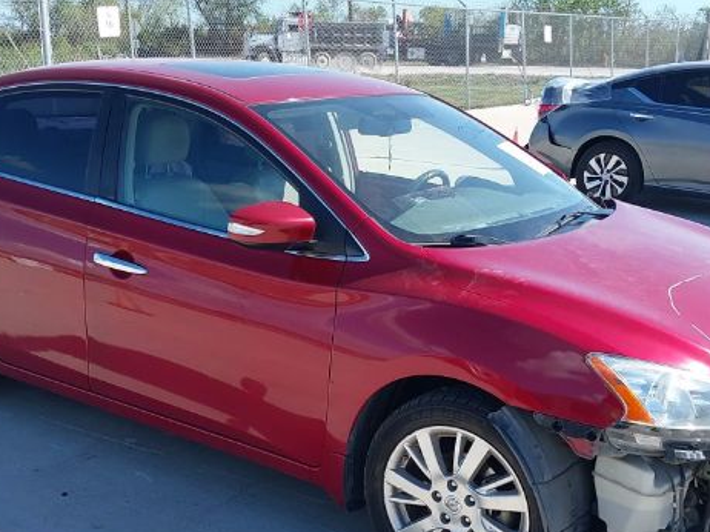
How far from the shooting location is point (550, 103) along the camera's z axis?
1201 centimetres

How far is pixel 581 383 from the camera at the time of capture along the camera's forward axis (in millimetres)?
3160

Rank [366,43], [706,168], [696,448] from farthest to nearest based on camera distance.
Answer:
[366,43] → [706,168] → [696,448]

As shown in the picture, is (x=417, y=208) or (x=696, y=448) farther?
(x=417, y=208)

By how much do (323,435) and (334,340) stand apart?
361 millimetres

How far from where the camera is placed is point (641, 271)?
3777 mm

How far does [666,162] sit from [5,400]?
7.32 meters

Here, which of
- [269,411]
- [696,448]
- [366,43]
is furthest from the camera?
[366,43]

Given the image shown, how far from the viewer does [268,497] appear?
425 cm

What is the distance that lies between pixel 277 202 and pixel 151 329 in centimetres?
79

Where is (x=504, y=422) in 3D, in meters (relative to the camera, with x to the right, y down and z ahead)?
(0.47, 0.49, 3.25)

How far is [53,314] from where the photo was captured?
176 inches

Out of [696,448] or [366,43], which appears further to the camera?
[366,43]

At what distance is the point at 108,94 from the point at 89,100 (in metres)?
0.11

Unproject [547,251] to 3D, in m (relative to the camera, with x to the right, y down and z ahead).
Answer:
(0.69, -0.05, 3.81)

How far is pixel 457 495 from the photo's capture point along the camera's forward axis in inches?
134

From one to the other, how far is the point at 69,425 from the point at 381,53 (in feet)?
63.6

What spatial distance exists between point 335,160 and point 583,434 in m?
1.48

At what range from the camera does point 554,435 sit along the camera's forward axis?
327 centimetres

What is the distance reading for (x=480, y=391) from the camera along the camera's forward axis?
3391 millimetres

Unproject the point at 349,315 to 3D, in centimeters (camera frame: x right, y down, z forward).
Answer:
(-2, 17, 359)

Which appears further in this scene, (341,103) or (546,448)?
(341,103)

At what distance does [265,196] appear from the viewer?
12.9 ft
